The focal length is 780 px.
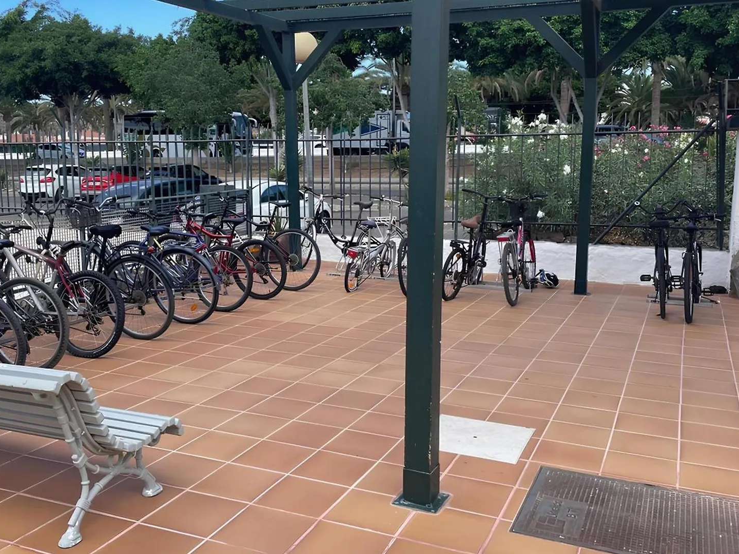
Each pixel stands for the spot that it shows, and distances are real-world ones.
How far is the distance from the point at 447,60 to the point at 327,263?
7568mm

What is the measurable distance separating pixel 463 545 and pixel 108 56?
110ft

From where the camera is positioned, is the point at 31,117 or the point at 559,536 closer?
the point at 559,536

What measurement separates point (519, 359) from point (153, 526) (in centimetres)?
338

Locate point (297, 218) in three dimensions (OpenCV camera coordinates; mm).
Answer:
(-916, -739, 9832)

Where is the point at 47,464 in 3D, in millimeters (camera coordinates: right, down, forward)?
(-1574, 917, 3756)

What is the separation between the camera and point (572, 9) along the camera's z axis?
7.77 meters

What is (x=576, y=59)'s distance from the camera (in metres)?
8.28

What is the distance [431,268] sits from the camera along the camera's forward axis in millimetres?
3146

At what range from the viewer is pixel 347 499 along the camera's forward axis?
3415mm

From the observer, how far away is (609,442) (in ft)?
13.6

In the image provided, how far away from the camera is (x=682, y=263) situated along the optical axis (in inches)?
342

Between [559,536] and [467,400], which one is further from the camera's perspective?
[467,400]

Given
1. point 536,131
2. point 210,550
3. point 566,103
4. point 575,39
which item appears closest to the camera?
point 210,550

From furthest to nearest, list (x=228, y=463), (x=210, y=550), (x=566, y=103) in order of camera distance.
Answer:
(x=566, y=103), (x=228, y=463), (x=210, y=550)

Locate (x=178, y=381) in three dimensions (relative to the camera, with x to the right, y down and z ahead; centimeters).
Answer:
(-127, 70, 516)

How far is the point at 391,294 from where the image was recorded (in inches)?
334

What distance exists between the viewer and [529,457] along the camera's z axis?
3930 millimetres

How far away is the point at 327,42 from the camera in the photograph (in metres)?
8.97

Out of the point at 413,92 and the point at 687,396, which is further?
the point at 687,396

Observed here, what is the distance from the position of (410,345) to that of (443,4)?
4.48ft

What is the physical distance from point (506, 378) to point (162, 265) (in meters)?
2.99

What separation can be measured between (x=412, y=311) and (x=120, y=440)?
51.3 inches
